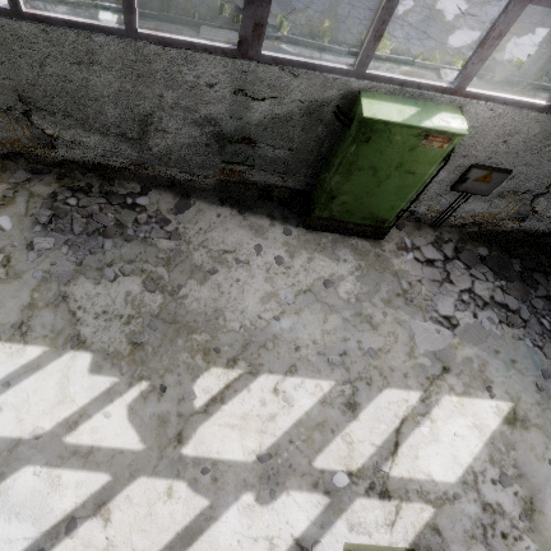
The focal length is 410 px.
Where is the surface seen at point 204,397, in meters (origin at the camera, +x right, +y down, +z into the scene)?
(-0.95, 1.57, 5.43)

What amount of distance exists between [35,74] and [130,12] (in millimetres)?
1685

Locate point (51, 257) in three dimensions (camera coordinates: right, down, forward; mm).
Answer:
(-3335, -281, 5742)

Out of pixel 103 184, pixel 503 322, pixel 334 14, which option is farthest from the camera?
pixel 334 14

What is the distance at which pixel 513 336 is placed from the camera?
7.00 m

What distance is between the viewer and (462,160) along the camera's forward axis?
623 centimetres

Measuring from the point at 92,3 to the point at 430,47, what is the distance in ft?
28.2

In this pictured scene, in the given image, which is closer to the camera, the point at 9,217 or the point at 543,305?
the point at 9,217

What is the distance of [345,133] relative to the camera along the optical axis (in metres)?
5.53

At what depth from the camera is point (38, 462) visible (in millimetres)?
4662

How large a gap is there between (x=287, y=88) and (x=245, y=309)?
10.3 feet

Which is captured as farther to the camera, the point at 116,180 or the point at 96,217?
the point at 116,180

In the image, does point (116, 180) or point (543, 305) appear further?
point (543, 305)

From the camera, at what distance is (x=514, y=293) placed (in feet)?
24.0

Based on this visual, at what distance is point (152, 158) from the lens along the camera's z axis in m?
6.22

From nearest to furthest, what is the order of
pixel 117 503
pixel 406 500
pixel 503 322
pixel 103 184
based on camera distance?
pixel 117 503
pixel 406 500
pixel 103 184
pixel 503 322

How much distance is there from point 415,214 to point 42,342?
628 cm

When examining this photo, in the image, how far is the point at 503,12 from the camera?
4404 millimetres

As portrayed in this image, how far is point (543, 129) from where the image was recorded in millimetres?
5708

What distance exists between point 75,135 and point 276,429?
5.09 metres

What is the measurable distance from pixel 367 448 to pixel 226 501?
1931mm

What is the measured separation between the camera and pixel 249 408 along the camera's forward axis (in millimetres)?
5513

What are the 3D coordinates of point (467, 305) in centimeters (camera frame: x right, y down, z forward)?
(305, 44, 703)
